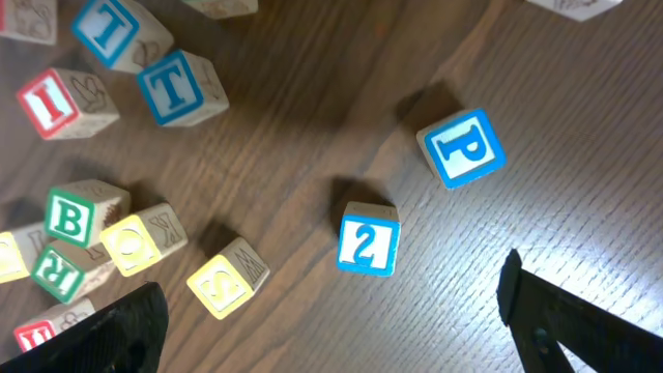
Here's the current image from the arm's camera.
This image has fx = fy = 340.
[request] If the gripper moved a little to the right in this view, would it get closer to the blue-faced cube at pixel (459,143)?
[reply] yes
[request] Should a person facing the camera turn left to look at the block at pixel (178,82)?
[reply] no
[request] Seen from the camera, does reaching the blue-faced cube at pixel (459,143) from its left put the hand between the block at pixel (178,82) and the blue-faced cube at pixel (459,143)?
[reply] yes
